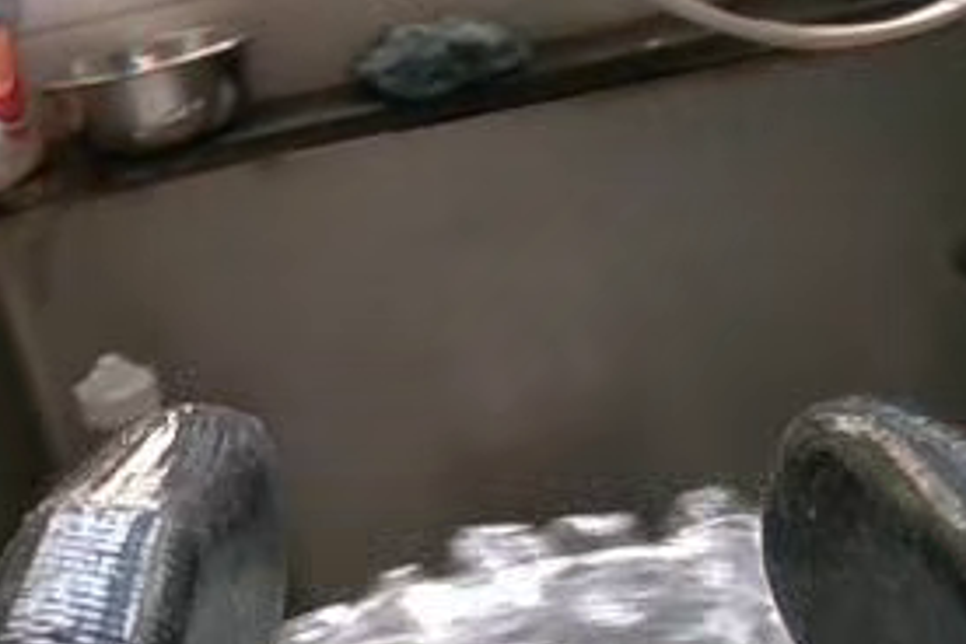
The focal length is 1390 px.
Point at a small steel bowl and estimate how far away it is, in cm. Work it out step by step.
Location: (162, 96)
Opposite edges: (80, 118), (241, 71)
Size in pixels = √((241 − 80)² + (118 − 71)²) = 168 px
True size ≈ 6.5 cm
Depth = focal length × true size / size in pixels = 1390 × 6.5 / 168 = 53.8 cm
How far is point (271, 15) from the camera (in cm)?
56.3
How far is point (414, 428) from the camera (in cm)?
57.5
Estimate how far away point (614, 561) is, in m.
0.133
